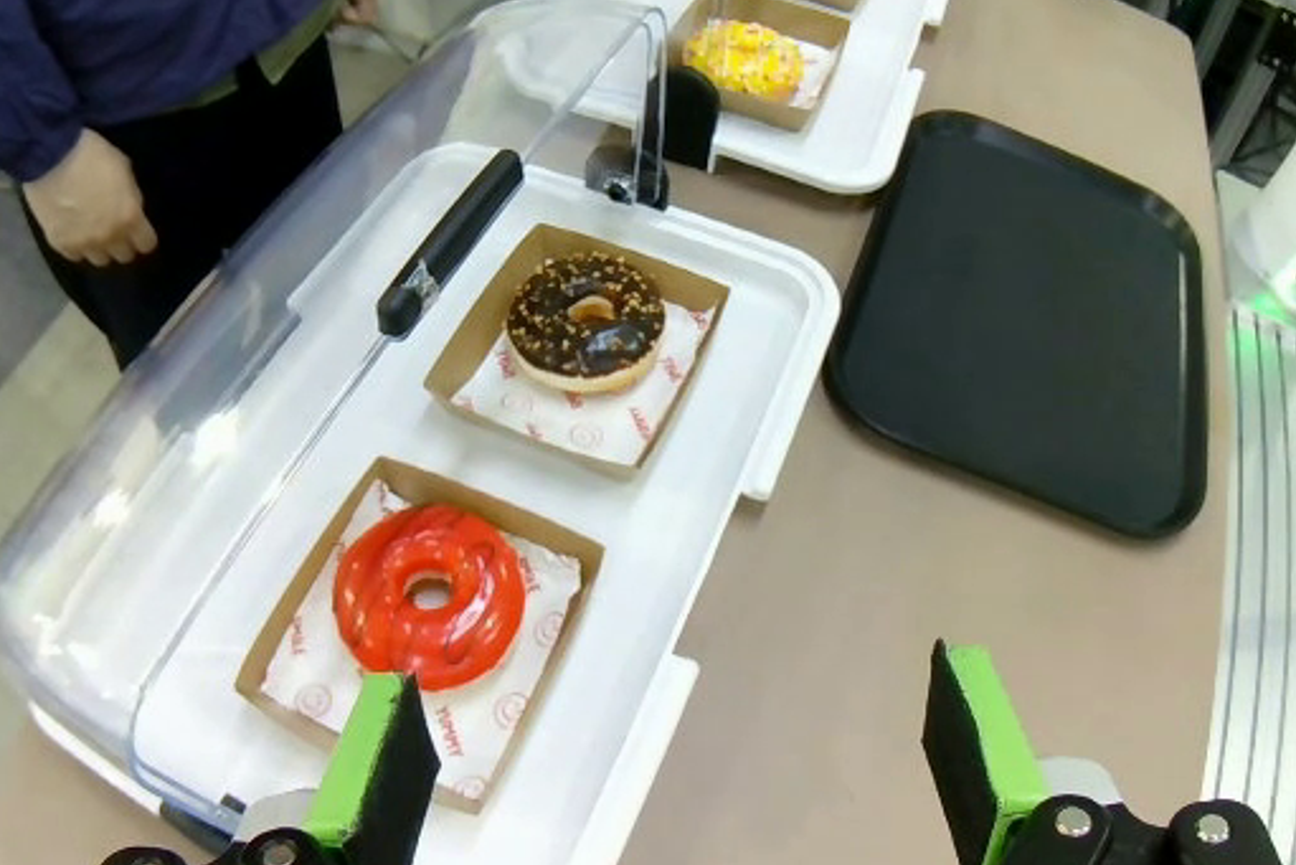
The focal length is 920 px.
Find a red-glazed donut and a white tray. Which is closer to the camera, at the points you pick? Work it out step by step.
Red-glazed donut: at (450, 643), depth ≈ 42.0 cm
White tray: at (845, 150), depth ≈ 66.7 cm
Depths: 42.0 < 66.7
Closer to the camera: red-glazed donut
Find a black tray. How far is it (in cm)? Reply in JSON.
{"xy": [1020, 333], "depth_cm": 57.7}
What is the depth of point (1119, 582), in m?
0.474
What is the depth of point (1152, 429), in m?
0.534
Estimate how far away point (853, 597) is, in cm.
47.3
